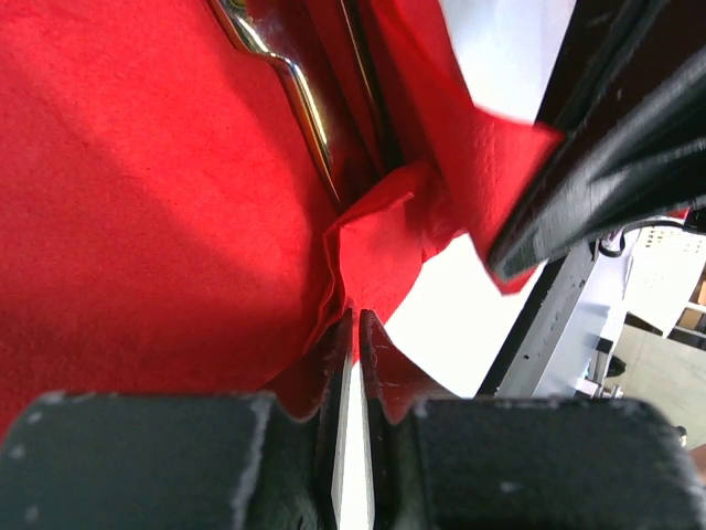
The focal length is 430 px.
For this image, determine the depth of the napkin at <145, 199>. around 8.2 centimeters
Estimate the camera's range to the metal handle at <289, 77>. around 9.7 centimeters
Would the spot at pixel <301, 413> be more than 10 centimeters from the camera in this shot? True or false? false
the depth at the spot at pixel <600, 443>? around 3.2 centimeters
